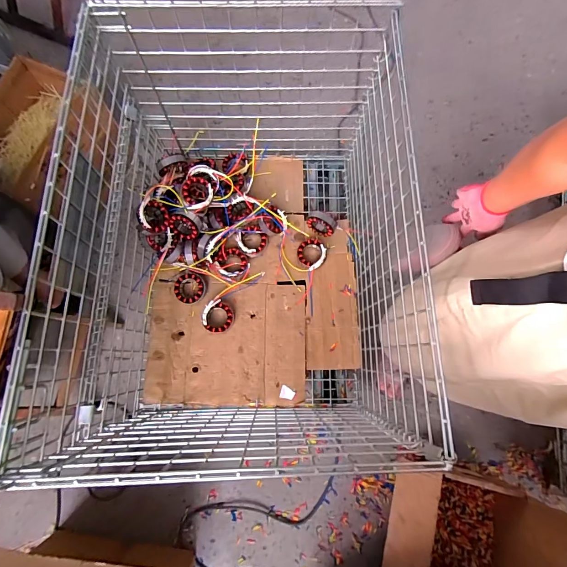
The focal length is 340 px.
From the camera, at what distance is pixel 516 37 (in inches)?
52.56

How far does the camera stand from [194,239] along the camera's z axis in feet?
3.023

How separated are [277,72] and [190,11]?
213 mm

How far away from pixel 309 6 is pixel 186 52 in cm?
26.4

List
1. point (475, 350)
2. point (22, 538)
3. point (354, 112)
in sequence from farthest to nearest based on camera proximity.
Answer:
point (22, 538) > point (354, 112) > point (475, 350)

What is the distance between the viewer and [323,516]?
99.5cm

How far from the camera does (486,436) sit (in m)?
1.043

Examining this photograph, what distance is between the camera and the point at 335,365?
95.0cm

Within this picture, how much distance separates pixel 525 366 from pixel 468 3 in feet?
5.356

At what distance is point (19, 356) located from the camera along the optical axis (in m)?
0.472

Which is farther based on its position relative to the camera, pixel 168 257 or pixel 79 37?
pixel 168 257

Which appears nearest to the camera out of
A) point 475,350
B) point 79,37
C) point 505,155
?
point 475,350

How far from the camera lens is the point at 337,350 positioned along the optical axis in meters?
0.955

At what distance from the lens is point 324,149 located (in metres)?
1.033

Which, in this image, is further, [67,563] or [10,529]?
[10,529]

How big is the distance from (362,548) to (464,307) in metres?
0.857

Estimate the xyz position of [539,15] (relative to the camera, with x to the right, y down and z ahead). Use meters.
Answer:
(1.032, -1.081, 1.351)

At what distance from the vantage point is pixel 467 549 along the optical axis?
98.3 centimetres

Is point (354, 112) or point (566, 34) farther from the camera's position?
point (566, 34)

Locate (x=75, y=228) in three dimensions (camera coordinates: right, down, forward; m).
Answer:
(-0.375, -0.100, 0.606)

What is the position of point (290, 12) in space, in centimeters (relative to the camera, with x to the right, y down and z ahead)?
(1.2, -50.5, 61.5)

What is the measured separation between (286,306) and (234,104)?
54.8cm

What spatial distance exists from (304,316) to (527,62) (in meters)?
1.324
